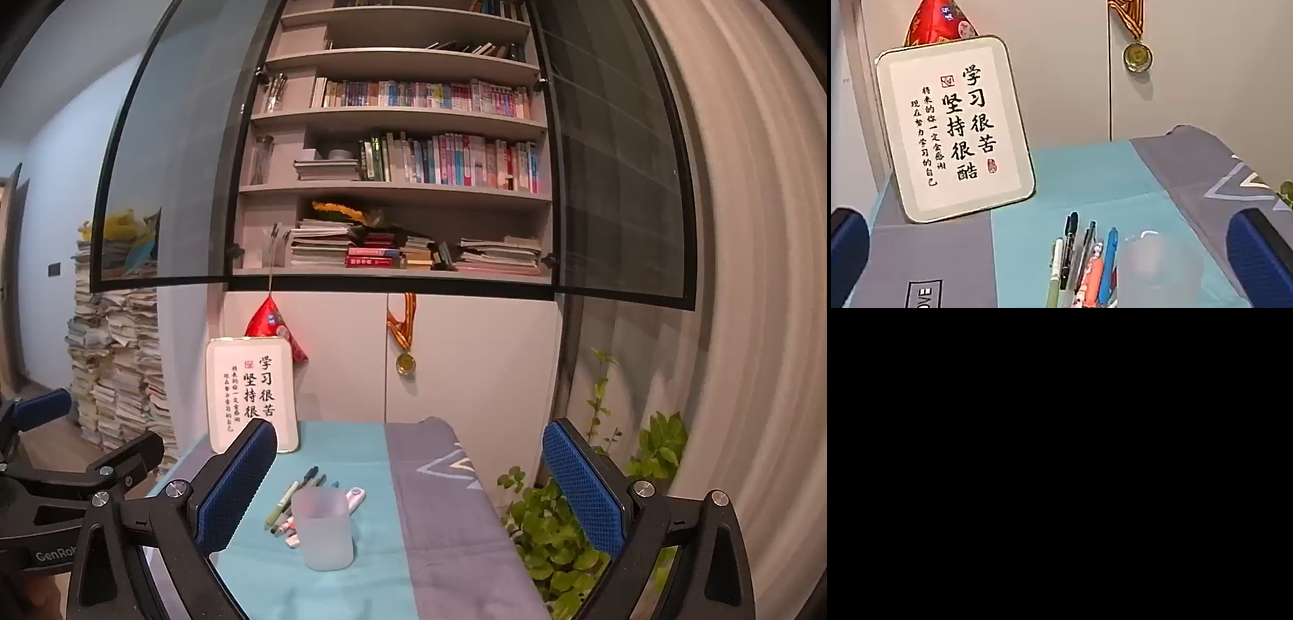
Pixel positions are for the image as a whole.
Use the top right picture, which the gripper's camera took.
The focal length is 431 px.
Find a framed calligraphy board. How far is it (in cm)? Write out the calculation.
Location: (957, 130)
Edges: (937, 43), (972, 214)
Span in pixels = sqrt((972 - 937)^2 + (214 - 43)^2) = 175 px
Actual span: about 24.2 cm
Distance = focal length * actual span / span in pixels = 431 * 24.2 / 175 = 59.6 cm
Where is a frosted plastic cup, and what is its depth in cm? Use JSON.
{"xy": [1160, 294], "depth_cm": 30.5}
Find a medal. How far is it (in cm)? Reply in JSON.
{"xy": [1139, 55], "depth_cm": 88.1}
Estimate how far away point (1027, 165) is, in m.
0.606
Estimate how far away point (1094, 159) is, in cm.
70.7
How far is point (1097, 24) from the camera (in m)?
0.874
